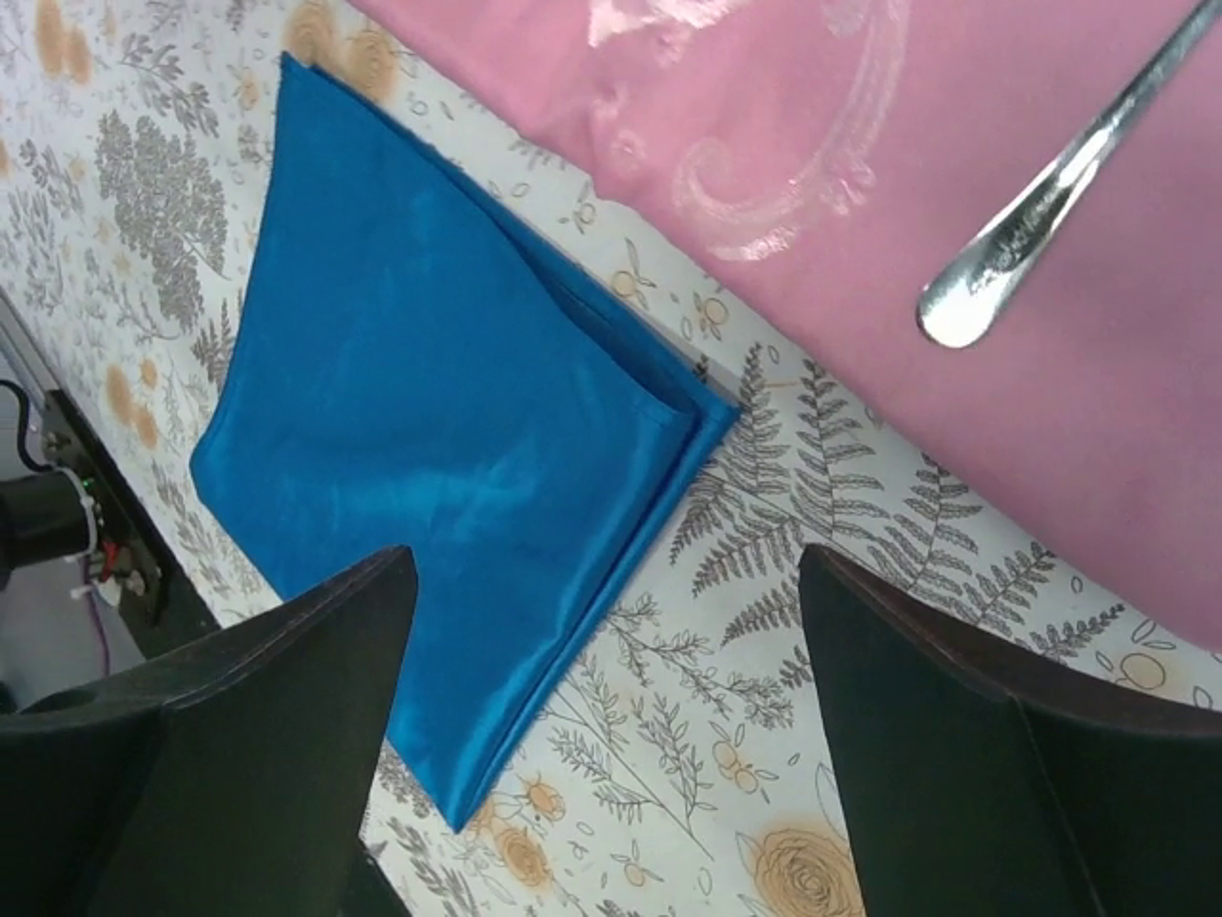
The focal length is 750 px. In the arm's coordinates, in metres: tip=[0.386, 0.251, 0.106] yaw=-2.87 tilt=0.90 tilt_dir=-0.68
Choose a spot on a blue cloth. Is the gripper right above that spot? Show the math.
Blue cloth: at (443, 392)
Going straight down, the gripper lands at: (784, 489)
Offset right in the picture ≈ -0.140 m
Offset up in the picture ≈ 0.021 m
Picture right, in the arm's axes = (cos(yaw), sin(yaw)) = (cos(-2.87), sin(-2.87)) = (-0.963, -0.268)
Picture up, in the arm's axes = (-sin(yaw), cos(yaw)) = (0.268, -0.963)
Move = offset right × picture right + offset up × picture up = -0.140 × (-0.963, -0.268) + 0.021 × (0.268, -0.963) = (0.140, 0.017) m
Target = tip + move = (0.386, 0.251) + (0.140, 0.017) = (0.526, 0.268) m
Distance to move = √(0.140² + 0.017²) = 0.141 m
Lined up (within 0.02 m)? 0.141 ≥ 0.02, so no
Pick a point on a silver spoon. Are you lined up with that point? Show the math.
Silver spoon: at (974, 287)
Going straight down, the gripper lands at: (784, 489)
Offset right in the picture ≈ 0.049 m
Offset up in the picture ≈ 0.055 m
Picture right, in the arm's axes = (cos(yaw), sin(yaw)) = (cos(-2.87), sin(-2.87)) = (-0.963, -0.268)
Picture up, in the arm's axes = (-sin(yaw), cos(yaw)) = (0.268, -0.963)
Move = offset right × picture right + offset up × picture up = 0.049 × (-0.963, -0.268) + 0.055 × (0.268, -0.963) = (-0.032, -0.066) m
Target = tip + move = (0.386, 0.251) + (-0.032, -0.066) = (0.354, 0.185) m
Distance to move = √((-0.032)² + (-0.066)²) = 0.073 m
Lined up (within 0.02 m)? 0.073 ≥ 0.02, so no
